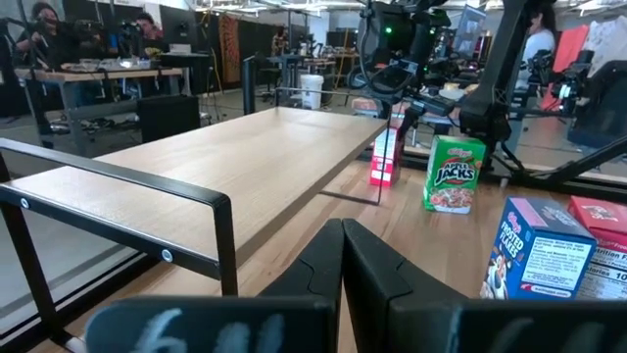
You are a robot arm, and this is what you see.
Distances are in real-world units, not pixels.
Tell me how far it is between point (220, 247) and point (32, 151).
0.17m
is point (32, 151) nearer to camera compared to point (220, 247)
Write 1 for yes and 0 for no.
0
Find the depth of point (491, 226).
0.50m
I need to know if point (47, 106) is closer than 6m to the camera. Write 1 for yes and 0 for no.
1
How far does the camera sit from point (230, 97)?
4.54m
